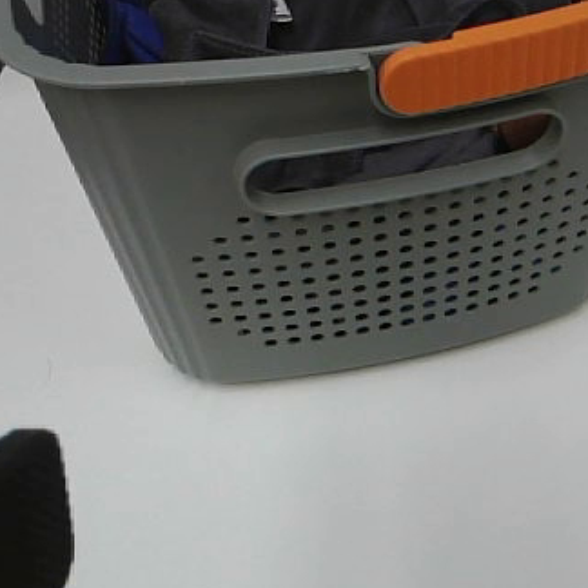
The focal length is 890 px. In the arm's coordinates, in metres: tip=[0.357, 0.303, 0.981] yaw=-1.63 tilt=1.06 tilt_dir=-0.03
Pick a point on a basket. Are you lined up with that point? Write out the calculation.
Basket: pixel (391, 249)
Going straight down, the gripper lands: below the picture
Offset right in the picture: about -0.017 m
Offset up in the picture: about 0.179 m
Picture right, in the arm's axes = (cos(yaw), sin(yaw)) = (cos(-1.63), sin(-1.63)) = (-0.059, -0.998)
Picture up, in the arm's axes = (-sin(yaw), cos(yaw)) = (0.998, -0.059)
Move = offset right * picture right + offset up * picture up = -0.017 * (-0.059, -0.998) + 0.179 * (0.998, -0.059) = (0.180, 0.006) m
Goal = tip + move = (0.357, 0.303) + (0.180, 0.006) = (0.537, 0.309) m
Distance to move = sqrt(0.180^2 + 0.006^2) = 0.180 m
Lined up (within 0.02 m)? 0.180 >= 0.02, so no
